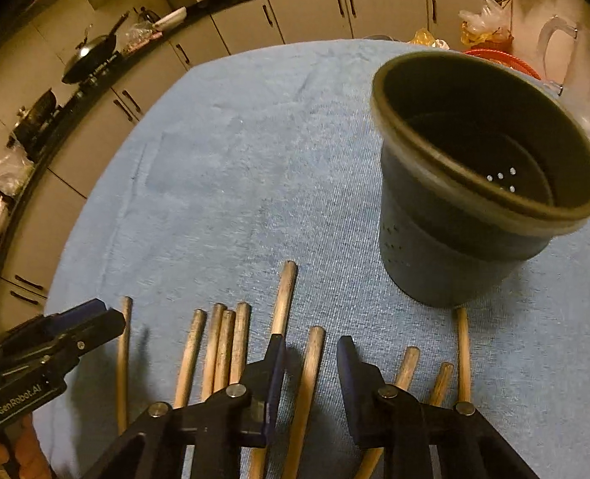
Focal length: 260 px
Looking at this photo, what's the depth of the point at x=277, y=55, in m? 0.317
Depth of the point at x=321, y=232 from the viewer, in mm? 159
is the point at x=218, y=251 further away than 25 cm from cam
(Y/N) N
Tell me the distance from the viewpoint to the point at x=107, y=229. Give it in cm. 23.2
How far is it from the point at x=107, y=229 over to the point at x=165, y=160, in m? 0.099
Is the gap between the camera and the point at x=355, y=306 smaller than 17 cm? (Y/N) Y
